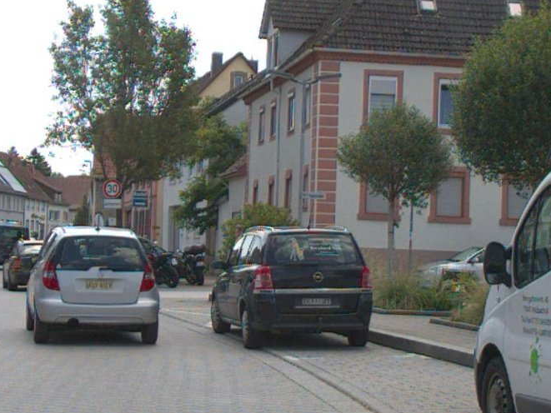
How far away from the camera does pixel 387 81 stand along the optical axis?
140 feet

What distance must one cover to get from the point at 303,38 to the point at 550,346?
41711mm

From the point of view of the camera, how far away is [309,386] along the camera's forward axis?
13.7 meters

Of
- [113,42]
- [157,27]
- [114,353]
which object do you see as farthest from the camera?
[157,27]

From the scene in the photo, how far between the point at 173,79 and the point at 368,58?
6.55 m

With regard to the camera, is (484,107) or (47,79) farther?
(47,79)

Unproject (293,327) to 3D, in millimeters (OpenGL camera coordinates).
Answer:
(239, -1538, -17907)

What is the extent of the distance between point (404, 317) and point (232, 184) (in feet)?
115

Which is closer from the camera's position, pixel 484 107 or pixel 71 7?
pixel 484 107

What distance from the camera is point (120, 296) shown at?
60.0 ft

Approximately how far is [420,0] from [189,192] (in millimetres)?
19626

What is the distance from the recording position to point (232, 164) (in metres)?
62.7

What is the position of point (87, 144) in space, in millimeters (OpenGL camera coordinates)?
(-6228, 1957, -44308)

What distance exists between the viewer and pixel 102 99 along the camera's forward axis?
4256 centimetres

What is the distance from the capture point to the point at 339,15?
46222 mm

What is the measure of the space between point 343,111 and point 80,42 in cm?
912

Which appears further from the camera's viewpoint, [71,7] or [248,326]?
[71,7]

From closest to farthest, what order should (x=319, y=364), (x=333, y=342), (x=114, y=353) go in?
(x=319, y=364)
(x=114, y=353)
(x=333, y=342)

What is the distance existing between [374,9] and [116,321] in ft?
89.5

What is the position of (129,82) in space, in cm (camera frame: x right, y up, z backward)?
(-485, 390, -4454)

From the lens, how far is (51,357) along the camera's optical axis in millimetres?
16615

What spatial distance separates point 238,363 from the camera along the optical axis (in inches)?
642

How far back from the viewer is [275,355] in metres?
17.3
